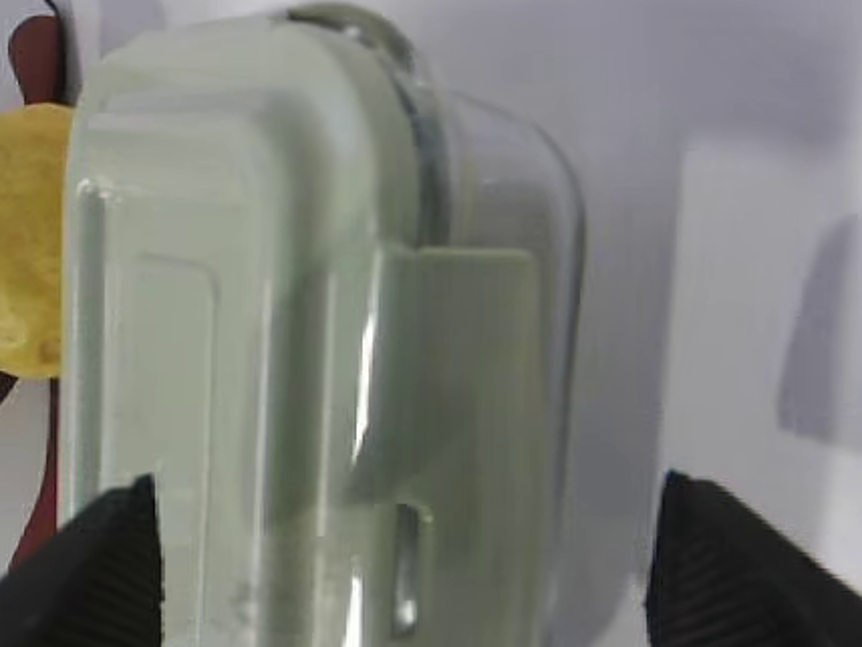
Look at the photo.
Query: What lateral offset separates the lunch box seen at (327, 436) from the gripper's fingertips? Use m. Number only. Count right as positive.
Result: -0.010
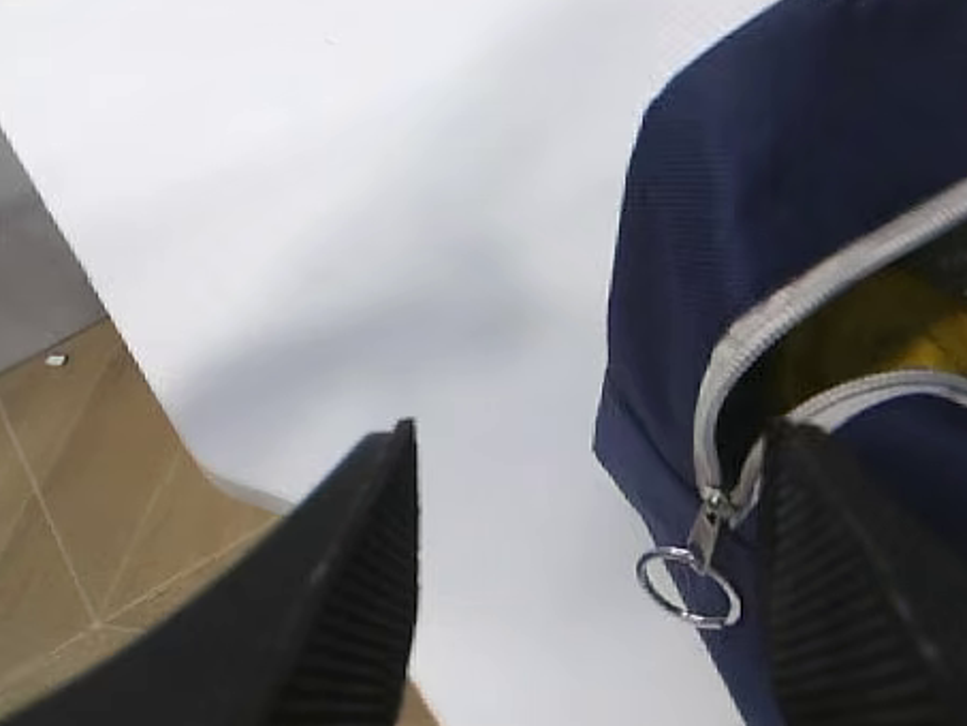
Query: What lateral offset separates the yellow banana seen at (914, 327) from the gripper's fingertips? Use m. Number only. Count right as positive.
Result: +0.098
